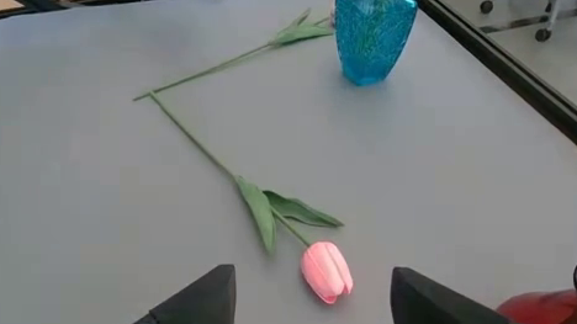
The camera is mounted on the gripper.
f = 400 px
[request] The blue vase is the target. How far do I shift sideways and vertically to align, in mm? Answer in a sentence.
[reply] I'd say 83 millimetres to the right and 105 millimetres up.
[request] Which one, up or down in the camera frame, makes the tool point straight at the thin green stem at (152, 94)? Tell me briefly.
[reply] Up.
[request] hand lined up w/ the small pink bud at (324, 269) to within 45 millimetres? (yes/no)
[reply] no
[request] Determine if the thin green stem at (152, 94) is positioned left of the end effector. (yes/no)
[reply] yes
[request] gap between jaw tips and the leaf at (295, 210), in mm? Tell me briefly.
[reply] About 246 millimetres from the leaf at (295, 210).
[request] What's the remaining forward stroke to the blue vase, in mm? Tell me briefly.
[reply] The blue vase: 344 millimetres.
